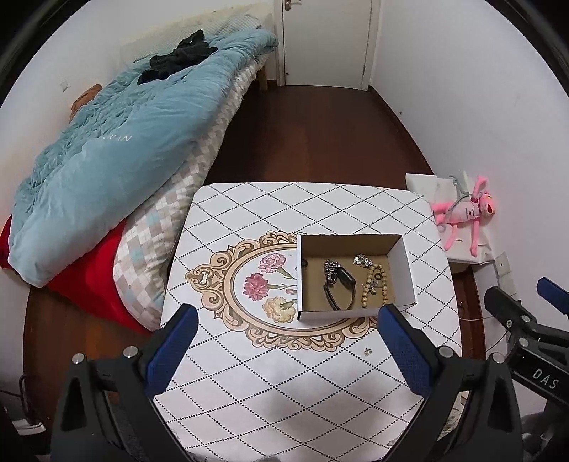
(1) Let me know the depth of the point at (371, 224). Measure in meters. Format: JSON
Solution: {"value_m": 0.421}
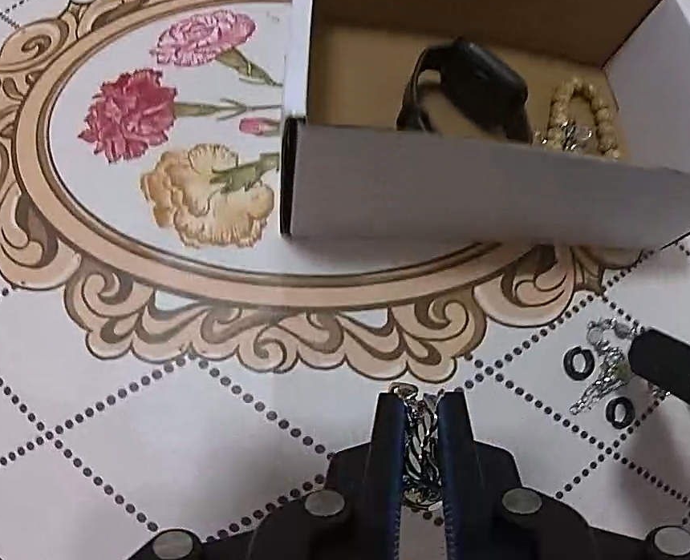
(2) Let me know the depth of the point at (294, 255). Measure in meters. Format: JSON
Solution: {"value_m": 0.177}
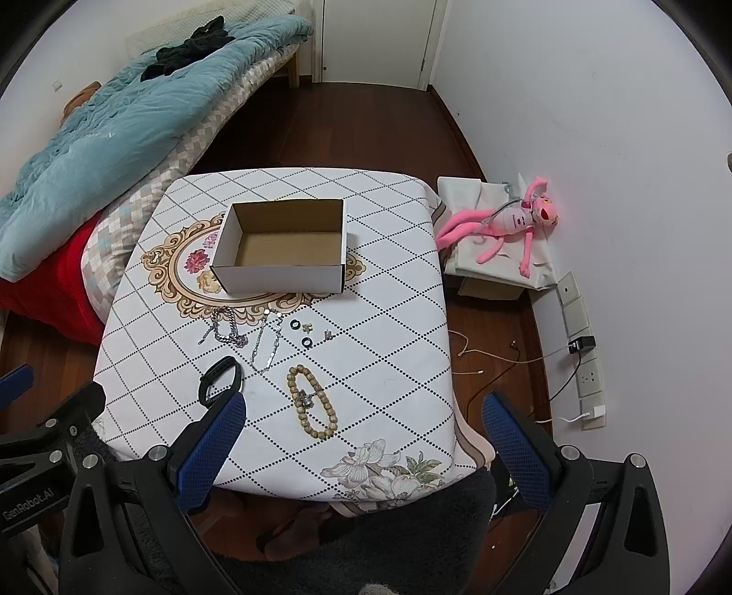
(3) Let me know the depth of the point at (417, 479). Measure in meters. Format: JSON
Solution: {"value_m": 0.299}
